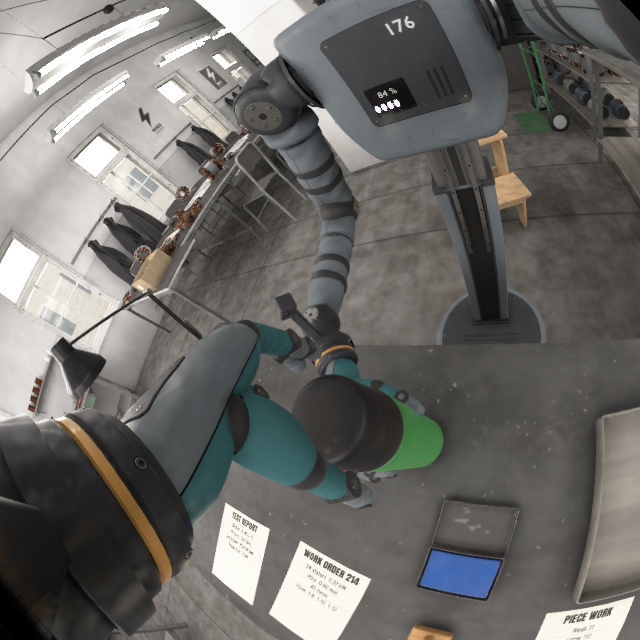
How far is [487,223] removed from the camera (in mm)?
524

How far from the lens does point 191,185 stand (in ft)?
13.361

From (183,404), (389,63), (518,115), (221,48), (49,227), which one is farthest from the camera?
(221,48)

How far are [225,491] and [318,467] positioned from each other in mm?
575

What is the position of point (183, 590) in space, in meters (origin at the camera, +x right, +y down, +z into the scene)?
(-1.111, 2.202, 1.241)

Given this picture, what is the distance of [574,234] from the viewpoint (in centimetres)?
95.4

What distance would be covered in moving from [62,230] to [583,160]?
546.6 centimetres

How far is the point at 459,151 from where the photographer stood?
0.398m

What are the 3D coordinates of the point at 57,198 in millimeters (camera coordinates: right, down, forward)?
(-3630, -1680, 2270)

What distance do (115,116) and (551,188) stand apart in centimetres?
565.3

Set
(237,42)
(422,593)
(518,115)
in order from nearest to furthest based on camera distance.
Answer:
(422,593), (518,115), (237,42)

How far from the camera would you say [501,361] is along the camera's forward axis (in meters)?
0.344

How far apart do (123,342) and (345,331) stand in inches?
132.88

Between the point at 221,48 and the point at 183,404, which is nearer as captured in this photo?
the point at 183,404

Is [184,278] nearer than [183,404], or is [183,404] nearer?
[183,404]

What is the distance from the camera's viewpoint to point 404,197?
1825 millimetres

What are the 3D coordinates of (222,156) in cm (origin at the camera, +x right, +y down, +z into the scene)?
(-139.4, -233.8, 327.1)

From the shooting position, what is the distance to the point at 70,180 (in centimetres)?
238.2

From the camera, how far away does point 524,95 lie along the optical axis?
1531mm

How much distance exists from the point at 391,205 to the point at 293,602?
2149 mm

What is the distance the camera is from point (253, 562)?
395 mm

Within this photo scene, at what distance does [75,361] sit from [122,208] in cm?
374.4

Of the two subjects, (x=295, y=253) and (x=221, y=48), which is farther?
(x=221, y=48)
